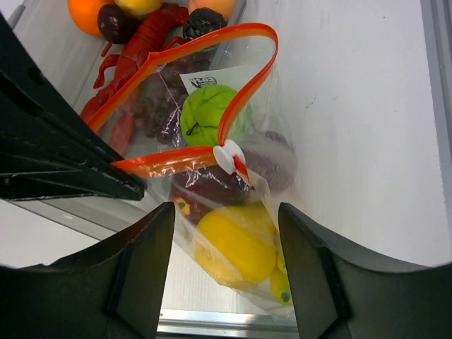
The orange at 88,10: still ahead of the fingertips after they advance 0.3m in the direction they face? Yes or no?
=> Yes.
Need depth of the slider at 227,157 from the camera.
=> Approx. 0.15m.
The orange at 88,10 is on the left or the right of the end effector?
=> Left.
